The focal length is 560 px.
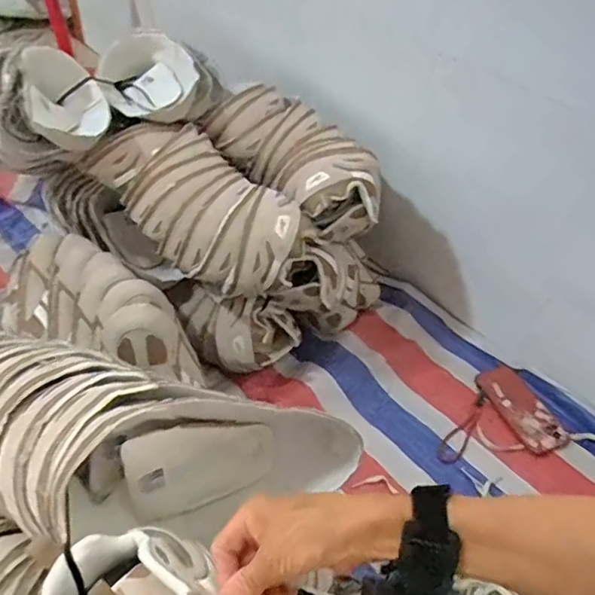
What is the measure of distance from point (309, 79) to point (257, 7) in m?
0.161

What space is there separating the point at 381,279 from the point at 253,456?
0.620m

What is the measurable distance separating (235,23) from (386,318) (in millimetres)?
651

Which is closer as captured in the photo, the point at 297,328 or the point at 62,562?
the point at 62,562

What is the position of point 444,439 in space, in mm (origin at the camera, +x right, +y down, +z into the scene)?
(230, 222, 870)

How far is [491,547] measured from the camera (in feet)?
1.096

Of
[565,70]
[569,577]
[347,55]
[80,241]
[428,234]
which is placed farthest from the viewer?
[428,234]

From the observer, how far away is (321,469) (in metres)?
0.511

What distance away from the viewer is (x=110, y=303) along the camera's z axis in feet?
2.534

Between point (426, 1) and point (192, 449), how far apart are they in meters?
0.582

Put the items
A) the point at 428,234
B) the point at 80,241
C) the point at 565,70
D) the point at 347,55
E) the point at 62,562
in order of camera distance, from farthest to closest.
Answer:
the point at 428,234
the point at 347,55
the point at 80,241
the point at 565,70
the point at 62,562

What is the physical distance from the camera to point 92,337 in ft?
2.532

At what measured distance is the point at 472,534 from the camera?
1.112 feet

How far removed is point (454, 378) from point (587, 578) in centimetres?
64.6

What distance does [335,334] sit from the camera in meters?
0.964

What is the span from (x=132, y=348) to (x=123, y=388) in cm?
27.1

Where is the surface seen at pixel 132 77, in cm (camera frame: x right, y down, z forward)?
(-28.8, -38.5, 97.6)

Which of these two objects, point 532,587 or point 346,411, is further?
point 346,411

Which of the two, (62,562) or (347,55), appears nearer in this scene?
(62,562)

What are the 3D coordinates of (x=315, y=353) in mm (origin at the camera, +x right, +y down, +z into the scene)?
(31, 96, 951)

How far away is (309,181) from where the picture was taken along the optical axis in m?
0.802

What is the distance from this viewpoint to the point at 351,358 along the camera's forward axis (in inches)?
36.92

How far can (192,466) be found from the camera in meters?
0.497
